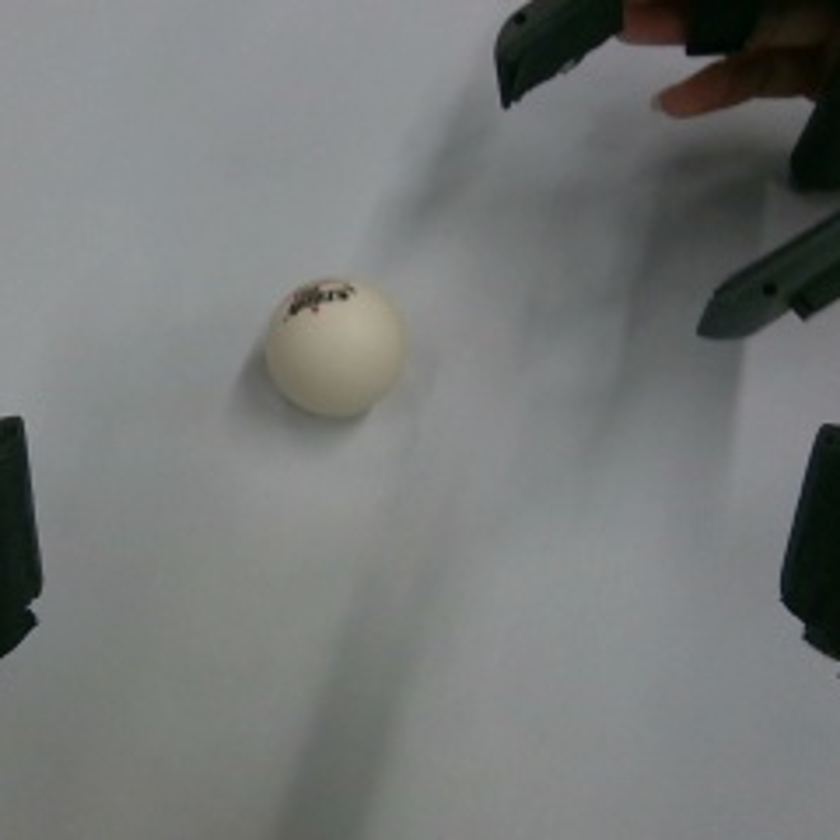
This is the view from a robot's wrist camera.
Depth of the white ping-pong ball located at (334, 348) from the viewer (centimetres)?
20 centimetres
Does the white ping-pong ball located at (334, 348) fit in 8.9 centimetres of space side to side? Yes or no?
Yes
